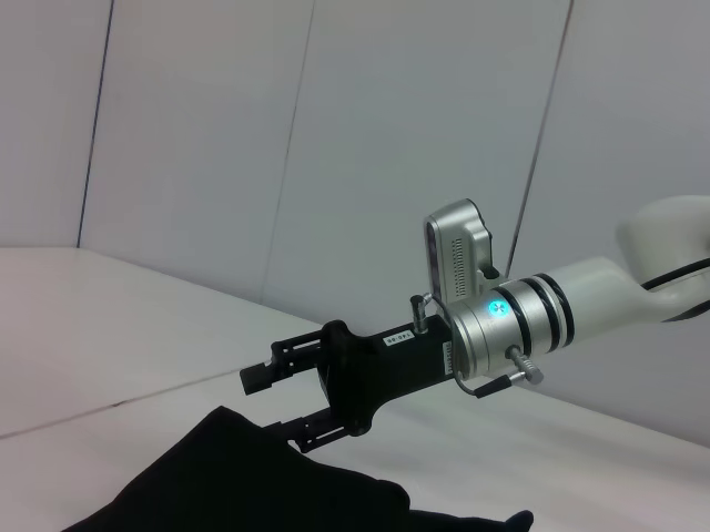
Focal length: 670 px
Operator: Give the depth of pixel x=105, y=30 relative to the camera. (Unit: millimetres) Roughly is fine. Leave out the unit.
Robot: 1140
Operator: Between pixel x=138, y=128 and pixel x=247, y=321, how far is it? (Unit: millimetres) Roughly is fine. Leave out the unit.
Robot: 424
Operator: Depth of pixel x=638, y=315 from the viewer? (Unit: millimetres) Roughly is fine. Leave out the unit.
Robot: 506
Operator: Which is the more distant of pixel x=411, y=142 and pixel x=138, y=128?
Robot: pixel x=138, y=128
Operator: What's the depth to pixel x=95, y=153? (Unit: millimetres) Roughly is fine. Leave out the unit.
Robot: 1176
